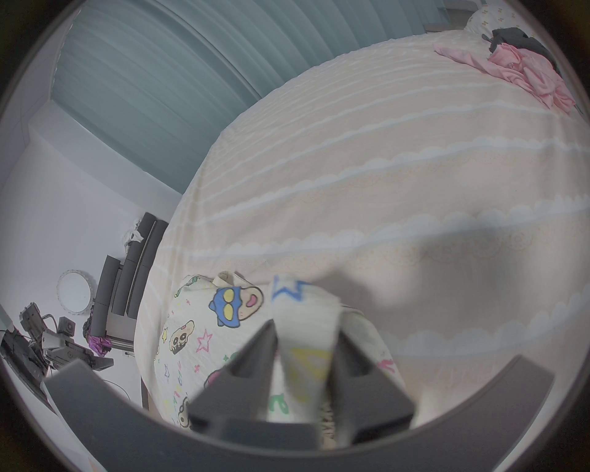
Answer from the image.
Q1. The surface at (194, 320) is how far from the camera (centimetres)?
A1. 13

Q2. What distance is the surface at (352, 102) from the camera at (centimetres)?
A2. 22

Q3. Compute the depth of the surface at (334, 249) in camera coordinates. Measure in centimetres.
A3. 13

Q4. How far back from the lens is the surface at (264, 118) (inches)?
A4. 18

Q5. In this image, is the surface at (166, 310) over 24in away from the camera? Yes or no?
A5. no

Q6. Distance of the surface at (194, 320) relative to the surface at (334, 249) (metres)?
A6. 0.14

